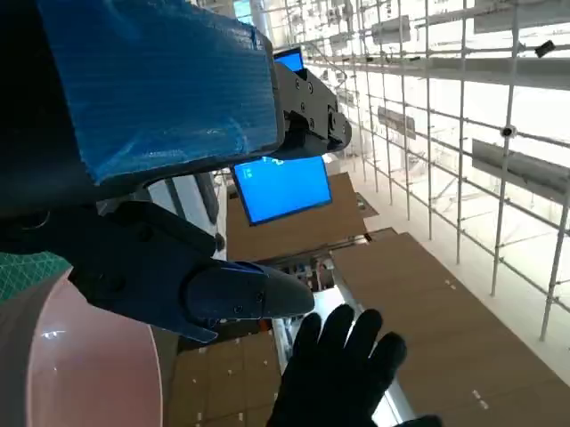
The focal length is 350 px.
<question>Estimate the camera's range to the spot at pixel (129, 327). (Unit: centimetres) A rough figure will do.</question>
<answer>32</answer>
<question>How far away from the viewer does the spot at pixel (103, 350) sit in centimetres? A rough figure will do.</question>
<answer>32</answer>
<question>how much further is the spot at pixel (170, 337) than the spot at pixel (291, 189) from the cam
(Unit: centimetres) A rough figure will do.</question>
<answer>137</answer>
<question>Determine the additional camera distance of the spot at pixel (271, 183) over the spot at pixel (67, 342). (Unit: centimetres) A rough figure will do.</question>
<answer>102</answer>
<question>In this photo, does the spot at pixel (73, 333) lie less than 70 cm from the point the shot was taken from? Answer yes or no.</question>
<answer>yes</answer>
<question>What's the 3D distance the spot at pixel (67, 342) to the spot at pixel (291, 189) in centimetres? A rough figure will do.</question>
<answer>109</answer>
